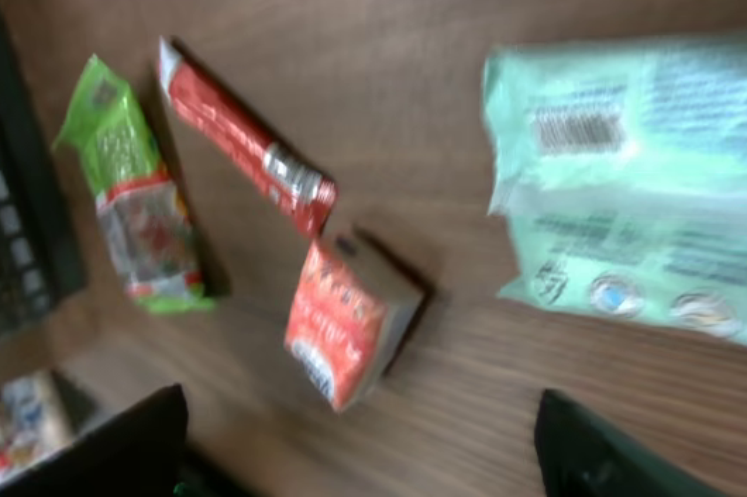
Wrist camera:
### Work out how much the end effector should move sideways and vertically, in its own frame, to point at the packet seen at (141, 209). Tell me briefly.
Move the gripper 15.2cm to the left and 3.8cm down.

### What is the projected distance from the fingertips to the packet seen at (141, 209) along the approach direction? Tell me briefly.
Roughly 22.0cm ahead of the tips.

